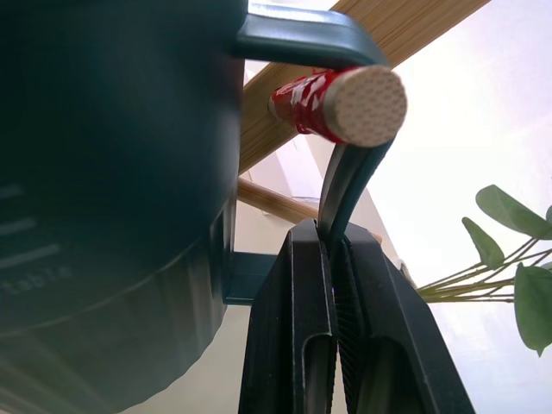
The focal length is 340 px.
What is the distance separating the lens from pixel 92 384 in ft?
0.30

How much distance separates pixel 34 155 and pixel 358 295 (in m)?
0.06

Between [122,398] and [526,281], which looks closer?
[122,398]

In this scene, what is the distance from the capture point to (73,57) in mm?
49

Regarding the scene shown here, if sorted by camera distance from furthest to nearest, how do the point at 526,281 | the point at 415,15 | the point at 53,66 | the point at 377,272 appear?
1. the point at 526,281
2. the point at 415,15
3. the point at 377,272
4. the point at 53,66

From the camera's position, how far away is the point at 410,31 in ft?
0.33

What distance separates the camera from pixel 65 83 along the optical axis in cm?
5.0

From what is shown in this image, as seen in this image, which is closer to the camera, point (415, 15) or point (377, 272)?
point (377, 272)

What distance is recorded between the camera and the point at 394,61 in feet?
0.34

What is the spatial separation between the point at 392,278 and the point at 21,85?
0.232ft

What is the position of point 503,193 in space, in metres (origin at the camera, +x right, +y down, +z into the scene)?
(0.240, -0.014, 0.349)

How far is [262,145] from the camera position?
0.410 feet

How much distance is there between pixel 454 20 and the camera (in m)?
0.11

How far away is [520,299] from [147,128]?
15.46 inches

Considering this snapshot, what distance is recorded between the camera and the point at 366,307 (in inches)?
2.47

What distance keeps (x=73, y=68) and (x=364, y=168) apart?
0.164 ft

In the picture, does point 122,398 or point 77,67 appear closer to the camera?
point 77,67

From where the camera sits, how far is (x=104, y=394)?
0.323ft

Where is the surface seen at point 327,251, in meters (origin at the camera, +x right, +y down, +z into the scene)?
(0.013, 0.010, 0.078)

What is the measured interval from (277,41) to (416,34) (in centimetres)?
6.7

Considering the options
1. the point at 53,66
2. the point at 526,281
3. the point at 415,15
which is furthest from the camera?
the point at 526,281

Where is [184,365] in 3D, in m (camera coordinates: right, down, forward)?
(-0.030, 0.054, 0.115)

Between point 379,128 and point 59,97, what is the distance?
0.162ft
